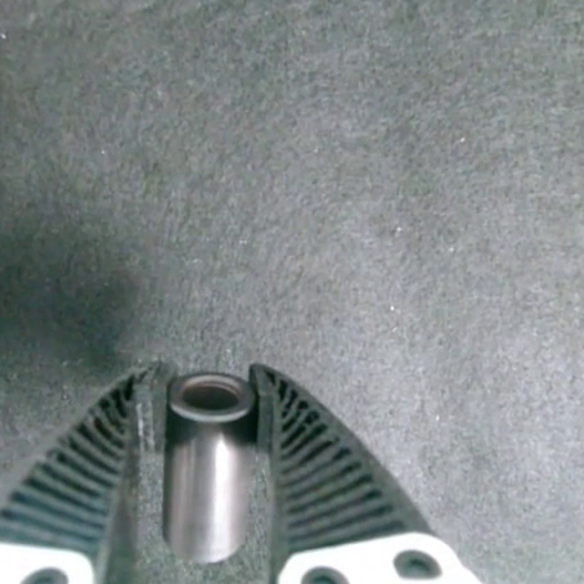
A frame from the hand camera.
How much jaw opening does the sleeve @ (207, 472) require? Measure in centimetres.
1.8 centimetres
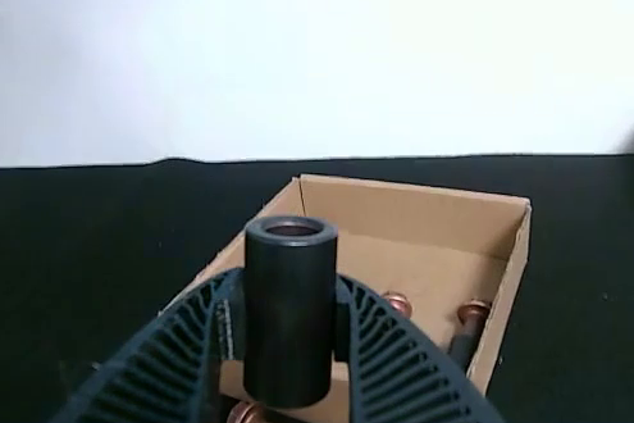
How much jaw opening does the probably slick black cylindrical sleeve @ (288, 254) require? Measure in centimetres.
1.8 centimetres
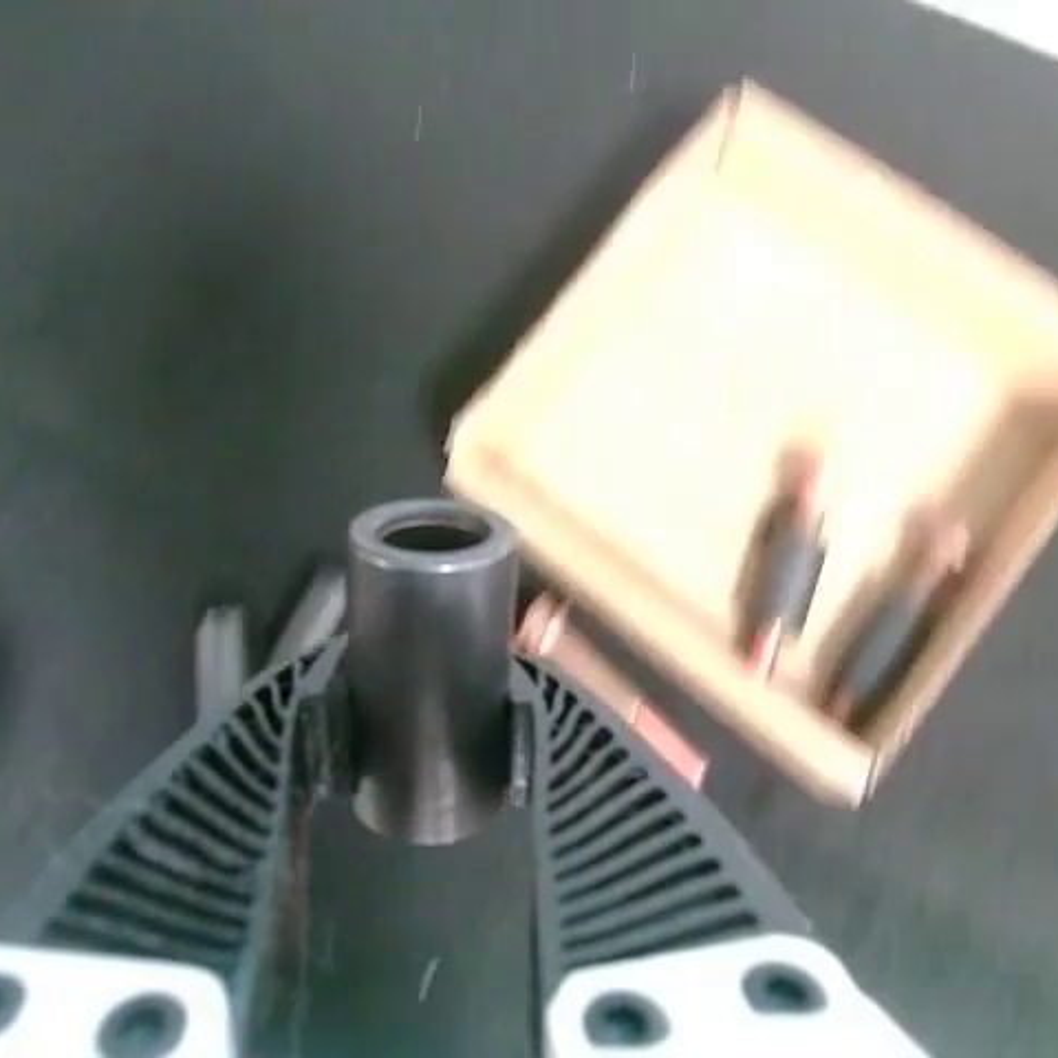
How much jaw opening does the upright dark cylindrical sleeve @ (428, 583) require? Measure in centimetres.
2.1 centimetres
